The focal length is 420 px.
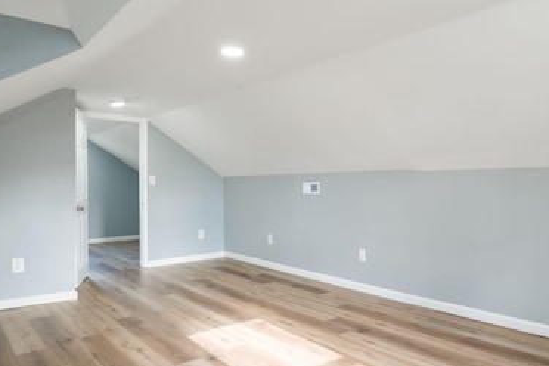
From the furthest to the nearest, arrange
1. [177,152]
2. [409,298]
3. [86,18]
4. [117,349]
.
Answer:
[177,152]
[409,298]
[117,349]
[86,18]

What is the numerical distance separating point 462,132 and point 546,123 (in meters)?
0.56

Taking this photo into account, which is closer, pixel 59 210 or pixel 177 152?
pixel 59 210

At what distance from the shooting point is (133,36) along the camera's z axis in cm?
260

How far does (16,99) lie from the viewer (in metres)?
3.42

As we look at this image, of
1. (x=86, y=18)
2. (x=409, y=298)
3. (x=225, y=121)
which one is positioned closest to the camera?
(x=86, y=18)

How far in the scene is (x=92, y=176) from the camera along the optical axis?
25.9 feet

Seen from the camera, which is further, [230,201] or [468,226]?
[230,201]

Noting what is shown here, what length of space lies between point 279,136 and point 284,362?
245cm

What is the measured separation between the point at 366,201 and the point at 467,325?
4.91 feet

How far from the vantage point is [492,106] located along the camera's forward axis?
2.55 m

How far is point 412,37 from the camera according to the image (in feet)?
7.84

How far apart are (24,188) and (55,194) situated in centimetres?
24

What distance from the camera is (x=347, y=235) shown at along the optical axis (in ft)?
14.1

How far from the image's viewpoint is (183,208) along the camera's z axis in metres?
5.93

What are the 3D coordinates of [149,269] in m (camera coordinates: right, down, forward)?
(-1.55, 1.10, 5.48)

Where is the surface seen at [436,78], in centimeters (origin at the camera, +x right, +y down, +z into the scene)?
(103, -66, 259)

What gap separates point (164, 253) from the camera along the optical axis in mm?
5756

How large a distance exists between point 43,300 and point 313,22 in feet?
11.3

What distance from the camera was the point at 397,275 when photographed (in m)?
3.75

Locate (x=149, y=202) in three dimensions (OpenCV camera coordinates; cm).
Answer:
(-159, 27, 565)

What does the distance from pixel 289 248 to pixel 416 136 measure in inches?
94.1

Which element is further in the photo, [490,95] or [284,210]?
[284,210]
